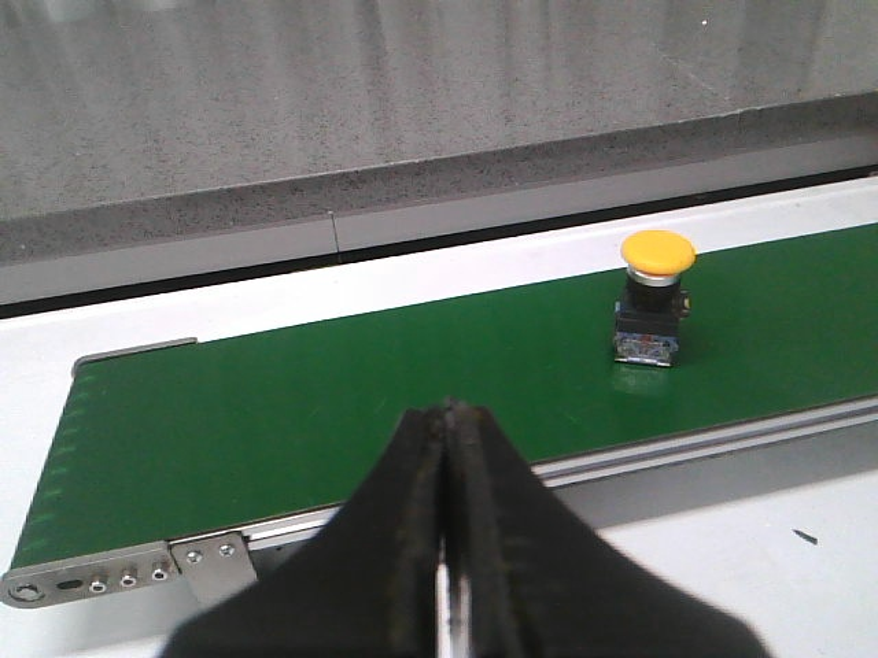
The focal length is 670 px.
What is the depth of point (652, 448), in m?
0.356
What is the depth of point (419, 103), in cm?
67.4
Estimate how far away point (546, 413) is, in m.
0.374
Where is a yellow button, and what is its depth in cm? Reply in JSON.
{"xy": [653, 252], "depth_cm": 37.2}
